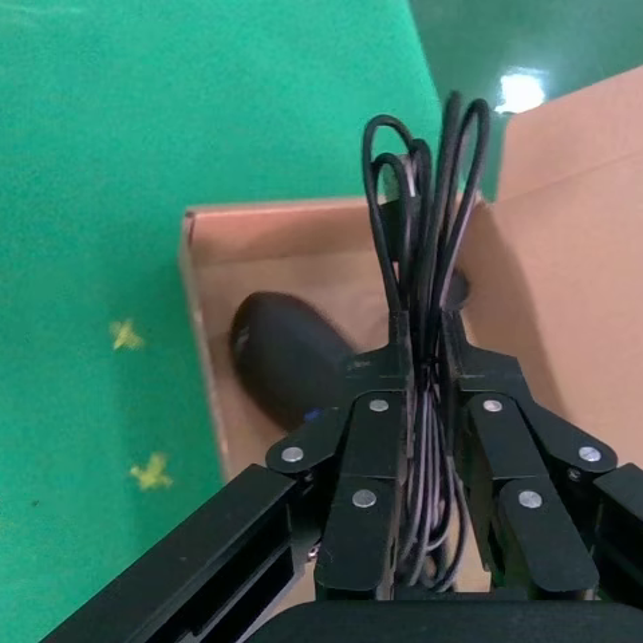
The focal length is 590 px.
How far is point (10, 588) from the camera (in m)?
0.24
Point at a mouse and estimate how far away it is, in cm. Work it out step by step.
Position in the image: (284, 355)
Endpoints: (249, 394), (325, 317)
Apparent size = sqrt((325 - 249)^2 + (394 - 317)^2) = 108 px
Real size ≈ 5.8 cm
Depth = focal length * real size / apparent size = 590 * 5.8 / 108 = 31.7 cm
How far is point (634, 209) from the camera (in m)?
0.35
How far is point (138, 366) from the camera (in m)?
0.30
